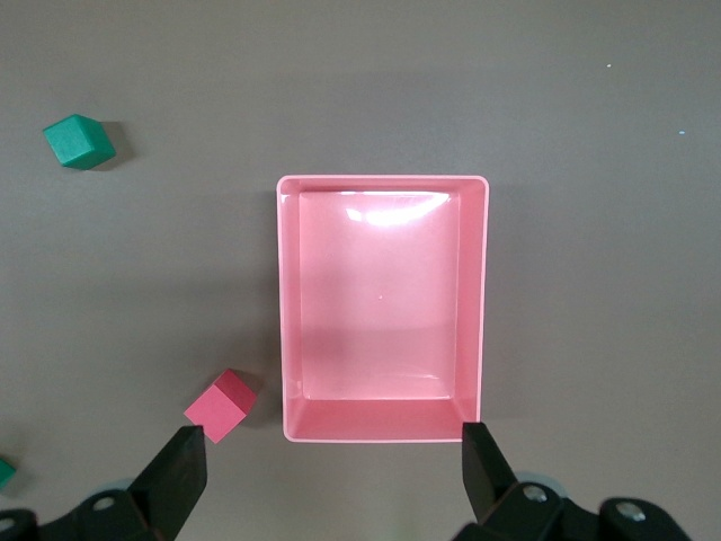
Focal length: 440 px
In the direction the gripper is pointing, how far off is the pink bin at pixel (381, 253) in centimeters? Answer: 43.9 cm
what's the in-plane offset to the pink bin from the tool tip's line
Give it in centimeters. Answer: 4.0 cm right, 3.5 cm up
